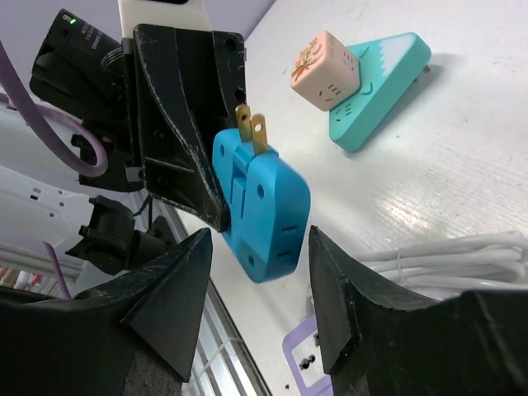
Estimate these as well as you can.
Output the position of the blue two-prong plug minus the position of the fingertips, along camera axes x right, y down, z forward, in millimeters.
(4, -19, -28)

